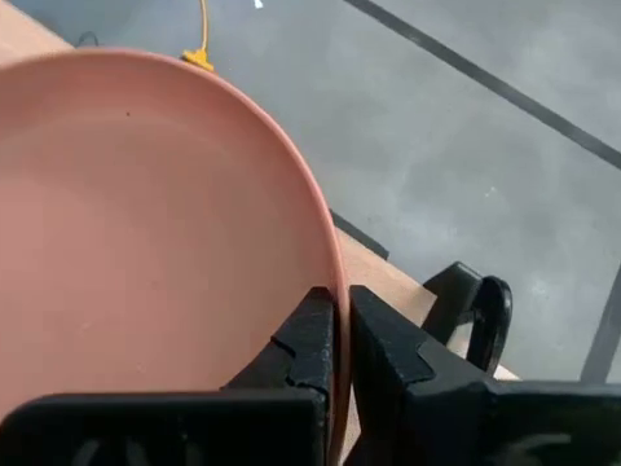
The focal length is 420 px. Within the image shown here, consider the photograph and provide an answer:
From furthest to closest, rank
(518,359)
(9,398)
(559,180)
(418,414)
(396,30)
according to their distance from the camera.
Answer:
(396,30) > (559,180) > (518,359) > (9,398) > (418,414)

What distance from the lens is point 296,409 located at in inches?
1.37

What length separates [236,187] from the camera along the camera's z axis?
14.0 cm

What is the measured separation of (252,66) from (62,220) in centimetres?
144.2

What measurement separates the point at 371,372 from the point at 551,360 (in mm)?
1408

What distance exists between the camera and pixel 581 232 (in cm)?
142.8

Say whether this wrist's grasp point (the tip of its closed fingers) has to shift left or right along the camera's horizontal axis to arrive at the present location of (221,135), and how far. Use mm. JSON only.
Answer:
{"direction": "left", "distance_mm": 38}

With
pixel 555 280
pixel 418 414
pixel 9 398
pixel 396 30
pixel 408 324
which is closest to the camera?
pixel 418 414

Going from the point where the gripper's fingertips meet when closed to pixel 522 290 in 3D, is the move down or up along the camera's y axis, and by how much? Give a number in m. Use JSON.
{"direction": "down", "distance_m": 0.160}

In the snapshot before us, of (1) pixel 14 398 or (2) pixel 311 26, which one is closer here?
(1) pixel 14 398

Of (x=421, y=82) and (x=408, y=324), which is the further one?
(x=421, y=82)

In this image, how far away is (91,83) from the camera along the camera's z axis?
147 millimetres

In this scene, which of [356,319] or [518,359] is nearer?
[356,319]

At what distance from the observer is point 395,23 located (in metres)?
1.644

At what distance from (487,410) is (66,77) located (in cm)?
16.5

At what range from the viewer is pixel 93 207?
150 millimetres

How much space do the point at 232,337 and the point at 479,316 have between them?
9.36 inches

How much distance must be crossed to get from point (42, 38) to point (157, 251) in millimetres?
140

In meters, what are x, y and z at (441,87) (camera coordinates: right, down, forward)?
(0.484, -0.539, 1.561)

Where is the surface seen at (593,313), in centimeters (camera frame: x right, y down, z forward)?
(88.3, 25.3, 132.3)

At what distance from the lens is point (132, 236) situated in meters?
0.147

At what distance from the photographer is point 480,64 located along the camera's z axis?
5.362 feet

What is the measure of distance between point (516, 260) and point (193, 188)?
1.393 meters

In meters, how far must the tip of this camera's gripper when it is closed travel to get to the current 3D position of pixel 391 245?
1.211

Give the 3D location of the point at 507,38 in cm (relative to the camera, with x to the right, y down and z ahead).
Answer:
(79.9, -79.0, 171.1)

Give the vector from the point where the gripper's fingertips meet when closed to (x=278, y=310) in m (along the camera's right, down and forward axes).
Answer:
(-0.018, 0.005, 0.019)

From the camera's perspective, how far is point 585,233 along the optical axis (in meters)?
1.428
